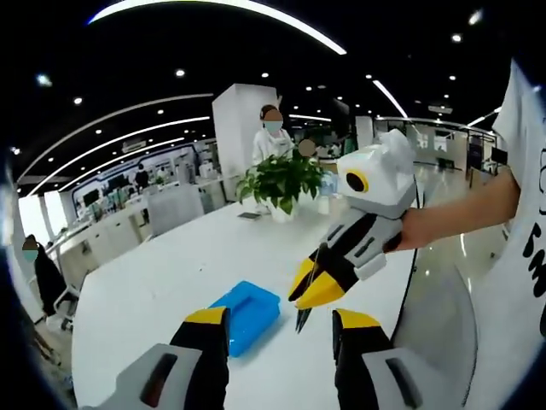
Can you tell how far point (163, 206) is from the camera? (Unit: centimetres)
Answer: The camera sees point (163, 206) at a depth of 143 centimetres.
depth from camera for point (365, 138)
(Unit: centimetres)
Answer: The camera is separated from point (365, 138) by 464 centimetres.
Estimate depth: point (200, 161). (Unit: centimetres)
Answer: The distance between the lens and point (200, 161) is 463 centimetres.
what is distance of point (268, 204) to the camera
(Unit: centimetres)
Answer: The camera sees point (268, 204) at a depth of 96 centimetres.
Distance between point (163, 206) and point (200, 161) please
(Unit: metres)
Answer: The distance separating point (163, 206) and point (200, 161) is roughly 3.79 metres.
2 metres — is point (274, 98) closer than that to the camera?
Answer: No.
